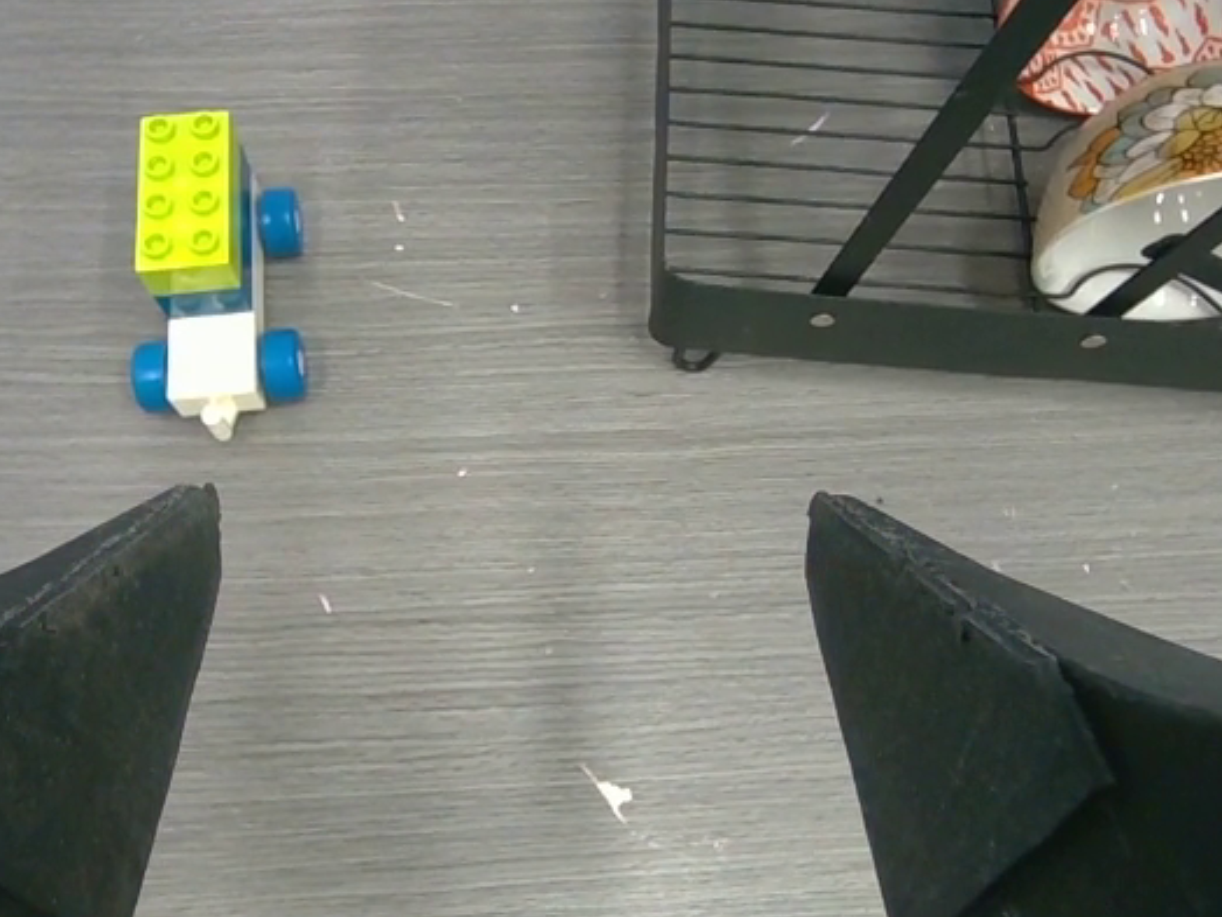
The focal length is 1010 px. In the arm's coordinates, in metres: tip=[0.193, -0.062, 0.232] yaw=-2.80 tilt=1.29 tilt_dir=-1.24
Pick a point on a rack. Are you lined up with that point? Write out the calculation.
Rack: pixel (852, 136)
Going straight down, the gripper lands at: (494, 707)
Error right in the image ≈ 0.153 m
Error up in the image ≈ 0.240 m
Image right, in the arm's axes = (cos(yaw), sin(yaw)) = (cos(-2.80), sin(-2.80)) = (-0.942, -0.335)
Image up, in the arm's axes = (-sin(yaw), cos(yaw)) = (0.335, -0.942)
Move = error right × image right + error up × image up = 0.153 × (-0.942, -0.335) + 0.240 × (0.335, -0.942) = (-0.064, -0.277) m
Target = tip + move = (0.193, -0.062) + (-0.064, -0.277) = (0.129, -0.339) m
Distance to move = √((-0.064)² + (-0.277)²) = 0.284 m
Lined up (within 0.02 m)? 0.284 ≥ 0.02, so no
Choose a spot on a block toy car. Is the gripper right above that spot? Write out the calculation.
Block toy car: pixel (220, 367)
Going straight down, the gripper lands at: (494, 707)
Error right in the image ≈ -0.101 m
Error up in the image ≈ 0.115 m
Image right, in the arm's axes = (cos(yaw), sin(yaw)) = (cos(-2.80), sin(-2.80)) = (-0.942, -0.335)
Image up, in the arm's axes = (-sin(yaw), cos(yaw)) = (0.335, -0.942)
Move = error right × image right + error up × image up = -0.101 × (-0.942, -0.335) + 0.115 × (0.335, -0.942) = (0.134, -0.074) m
Target = tip + move = (0.193, -0.062) + (0.134, -0.074) = (0.327, -0.136) m
Distance to move = √(0.134² + (-0.074)²) = 0.153 m
Lined up (within 0.02 m)? 0.153 ≥ 0.02, so no
